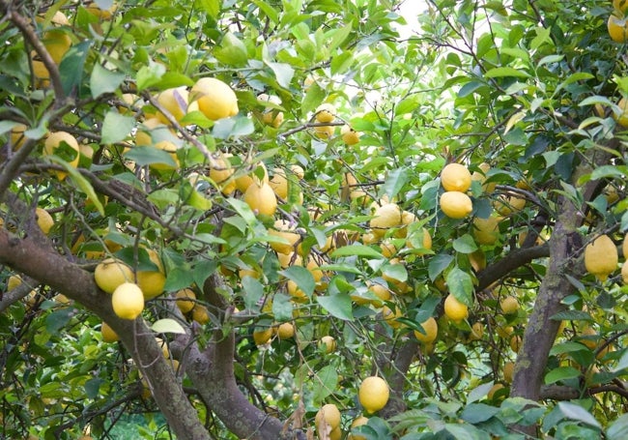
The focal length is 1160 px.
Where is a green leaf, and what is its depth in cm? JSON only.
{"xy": [79, 182], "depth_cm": 153.4}
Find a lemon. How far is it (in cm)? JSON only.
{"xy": [55, 146], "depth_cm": 173.1}
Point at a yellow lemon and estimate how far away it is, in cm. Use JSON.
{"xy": [214, 99], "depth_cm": 172.6}
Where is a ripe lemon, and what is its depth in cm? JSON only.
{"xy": [152, 278], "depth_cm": 194.0}
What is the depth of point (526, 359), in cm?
245.0
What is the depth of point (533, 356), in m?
2.443
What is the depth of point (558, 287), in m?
2.446
